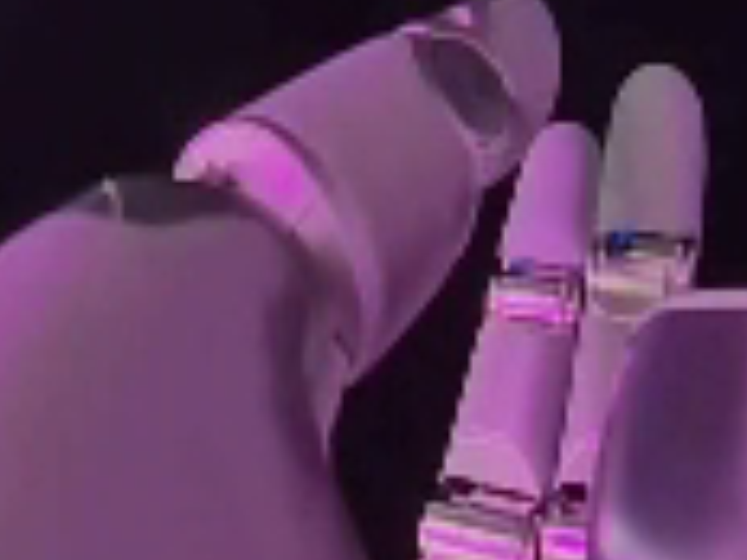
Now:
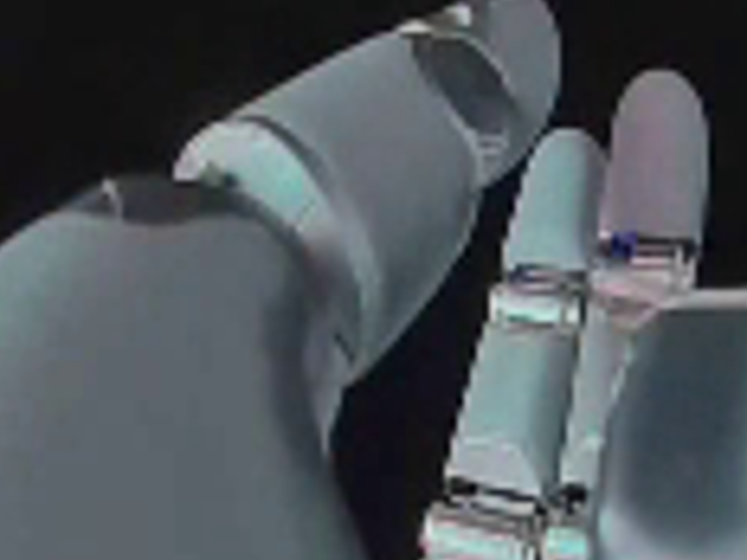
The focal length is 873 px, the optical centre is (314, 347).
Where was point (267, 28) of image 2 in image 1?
out of view
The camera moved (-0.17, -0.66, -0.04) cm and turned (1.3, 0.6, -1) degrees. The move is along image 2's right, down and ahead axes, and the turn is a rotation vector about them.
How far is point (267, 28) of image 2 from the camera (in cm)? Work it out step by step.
In image 1: out of view, so can't triangulate
Depth by eye ≈ 68.7 cm
